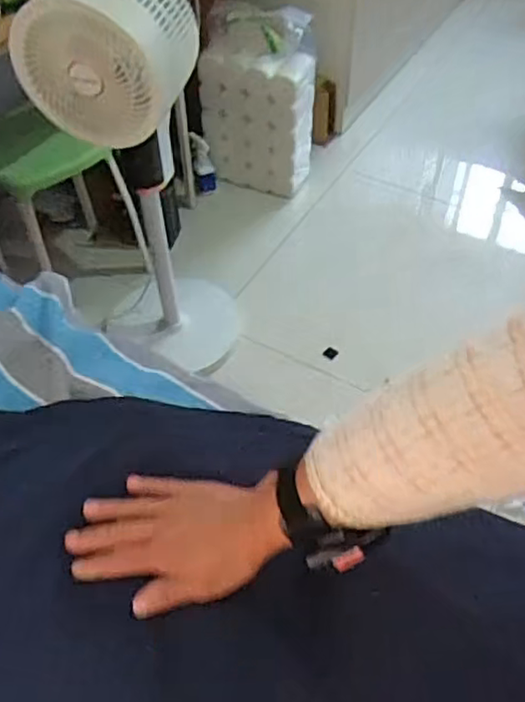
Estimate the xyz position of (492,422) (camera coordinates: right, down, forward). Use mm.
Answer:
(137, 42, 375)

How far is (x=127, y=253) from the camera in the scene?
5.958 ft

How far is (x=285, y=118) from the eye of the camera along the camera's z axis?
1799 mm

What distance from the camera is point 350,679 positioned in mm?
512

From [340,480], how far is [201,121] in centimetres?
157.6

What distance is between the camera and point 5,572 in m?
0.545

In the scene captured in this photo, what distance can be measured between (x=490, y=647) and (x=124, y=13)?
36.41 inches

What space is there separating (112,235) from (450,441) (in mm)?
1534

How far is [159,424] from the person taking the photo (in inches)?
24.94

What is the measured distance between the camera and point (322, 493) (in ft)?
1.518

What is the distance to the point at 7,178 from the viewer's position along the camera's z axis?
1337mm

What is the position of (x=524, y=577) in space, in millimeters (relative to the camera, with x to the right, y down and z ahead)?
(221, 189, 533)

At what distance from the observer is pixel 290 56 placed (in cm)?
169.1

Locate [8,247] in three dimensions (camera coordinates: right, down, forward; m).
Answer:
(-0.665, -0.273, 1.700)

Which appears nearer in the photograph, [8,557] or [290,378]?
[8,557]

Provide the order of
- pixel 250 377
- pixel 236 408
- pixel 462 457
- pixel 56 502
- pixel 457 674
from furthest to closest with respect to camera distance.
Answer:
1. pixel 250 377
2. pixel 236 408
3. pixel 56 502
4. pixel 457 674
5. pixel 462 457

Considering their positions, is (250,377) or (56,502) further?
(250,377)

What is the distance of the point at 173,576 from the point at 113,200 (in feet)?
4.314

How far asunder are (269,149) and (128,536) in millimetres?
1537

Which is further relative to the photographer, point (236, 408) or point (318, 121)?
point (318, 121)

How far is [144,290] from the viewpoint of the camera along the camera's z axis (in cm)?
161.6

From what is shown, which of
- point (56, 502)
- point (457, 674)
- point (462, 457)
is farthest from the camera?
point (56, 502)

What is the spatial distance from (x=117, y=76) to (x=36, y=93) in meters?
0.158
